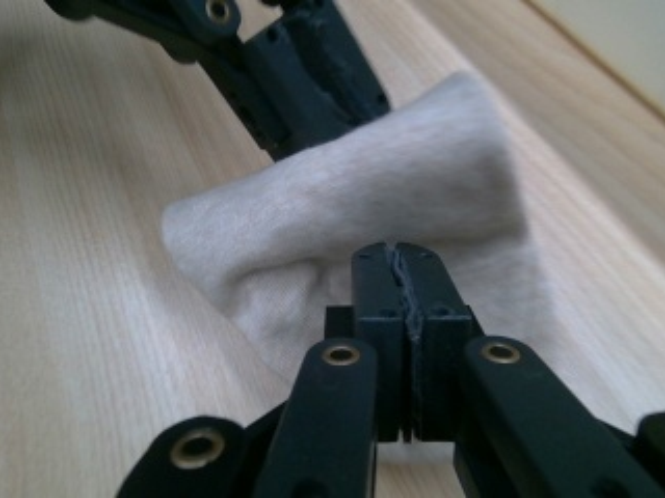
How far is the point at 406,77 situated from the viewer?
181 millimetres

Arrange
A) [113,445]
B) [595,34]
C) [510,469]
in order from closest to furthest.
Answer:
1. [510,469]
2. [113,445]
3. [595,34]

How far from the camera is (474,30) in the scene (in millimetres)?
191

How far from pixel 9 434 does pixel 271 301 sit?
0.09 meters

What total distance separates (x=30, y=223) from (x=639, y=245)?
0.20 m

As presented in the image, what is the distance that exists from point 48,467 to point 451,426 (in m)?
0.11

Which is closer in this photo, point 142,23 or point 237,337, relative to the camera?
point 142,23

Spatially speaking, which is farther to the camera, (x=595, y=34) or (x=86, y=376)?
(x=595, y=34)

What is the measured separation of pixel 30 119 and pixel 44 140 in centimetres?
1.5

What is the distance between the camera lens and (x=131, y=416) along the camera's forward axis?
12.8cm

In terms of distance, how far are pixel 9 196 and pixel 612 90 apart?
23.0 centimetres

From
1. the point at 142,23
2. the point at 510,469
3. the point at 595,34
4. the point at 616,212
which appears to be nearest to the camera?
the point at 510,469

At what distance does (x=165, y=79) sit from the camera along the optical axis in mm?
191

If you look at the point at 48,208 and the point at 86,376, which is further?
the point at 48,208

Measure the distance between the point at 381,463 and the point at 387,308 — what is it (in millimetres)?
65

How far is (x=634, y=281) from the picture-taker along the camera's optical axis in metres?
0.13

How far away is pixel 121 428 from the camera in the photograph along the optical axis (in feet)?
0.41

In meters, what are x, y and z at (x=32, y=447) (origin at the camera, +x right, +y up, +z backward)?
(-0.082, -0.054, -0.126)

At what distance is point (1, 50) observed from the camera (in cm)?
20.8

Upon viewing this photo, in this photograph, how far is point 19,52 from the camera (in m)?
0.21

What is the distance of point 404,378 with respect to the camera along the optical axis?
69 mm

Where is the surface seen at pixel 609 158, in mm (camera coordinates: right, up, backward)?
(98, 32, -155)

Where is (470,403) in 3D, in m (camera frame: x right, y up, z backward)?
(0.019, -0.021, -0.060)
